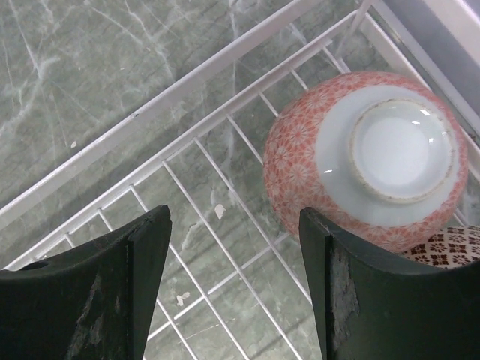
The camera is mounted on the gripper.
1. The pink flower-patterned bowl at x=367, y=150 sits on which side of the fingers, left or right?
right
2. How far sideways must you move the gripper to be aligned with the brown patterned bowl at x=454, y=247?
4.6 in to the right
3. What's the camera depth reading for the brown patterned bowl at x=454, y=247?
6.3 in
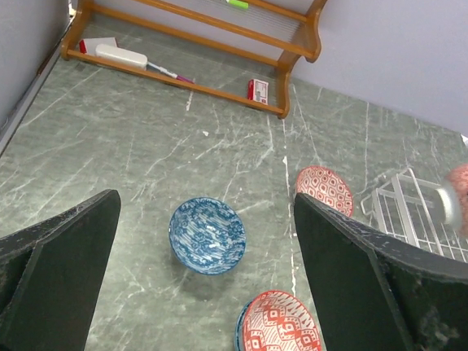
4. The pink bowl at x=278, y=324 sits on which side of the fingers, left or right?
right
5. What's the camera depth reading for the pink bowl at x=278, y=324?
17.8 in
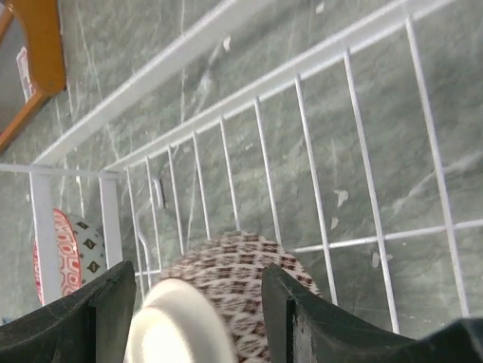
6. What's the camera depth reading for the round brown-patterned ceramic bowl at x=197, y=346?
6.3 in
